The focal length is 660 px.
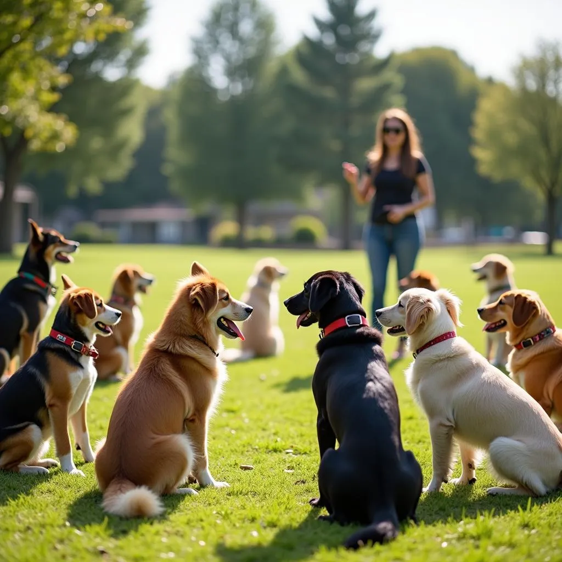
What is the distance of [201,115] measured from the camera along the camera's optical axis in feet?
184

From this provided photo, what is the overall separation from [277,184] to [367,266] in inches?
1095

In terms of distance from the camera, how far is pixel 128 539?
3979 mm

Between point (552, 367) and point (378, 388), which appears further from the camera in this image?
point (552, 367)

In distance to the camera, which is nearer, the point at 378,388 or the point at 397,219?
the point at 378,388

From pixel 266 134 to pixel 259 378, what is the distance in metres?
48.9

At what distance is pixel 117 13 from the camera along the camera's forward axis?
35.2m

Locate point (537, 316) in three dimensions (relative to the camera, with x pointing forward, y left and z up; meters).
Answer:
(6.21, -2.41, -0.33)

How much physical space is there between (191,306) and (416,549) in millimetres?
2518

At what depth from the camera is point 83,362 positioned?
5.71 meters

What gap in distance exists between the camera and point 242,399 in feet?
28.5

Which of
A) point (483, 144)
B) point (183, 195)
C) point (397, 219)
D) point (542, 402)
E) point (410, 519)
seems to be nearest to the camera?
point (410, 519)

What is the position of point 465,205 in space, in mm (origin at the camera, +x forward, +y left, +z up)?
(65188, -18212, 7464)

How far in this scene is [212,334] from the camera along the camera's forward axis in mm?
5422

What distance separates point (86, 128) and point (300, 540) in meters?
38.0

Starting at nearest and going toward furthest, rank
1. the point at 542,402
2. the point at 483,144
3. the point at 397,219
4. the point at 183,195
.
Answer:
1. the point at 542,402
2. the point at 397,219
3. the point at 483,144
4. the point at 183,195

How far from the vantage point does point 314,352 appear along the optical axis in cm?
1229

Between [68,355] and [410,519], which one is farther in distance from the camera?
[68,355]

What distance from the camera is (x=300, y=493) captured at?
508 cm

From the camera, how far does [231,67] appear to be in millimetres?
56156

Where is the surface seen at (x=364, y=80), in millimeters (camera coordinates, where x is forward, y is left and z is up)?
(55531, -7052, 16901)

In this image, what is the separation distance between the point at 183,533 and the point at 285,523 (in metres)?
0.67

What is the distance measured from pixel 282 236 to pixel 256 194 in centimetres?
423
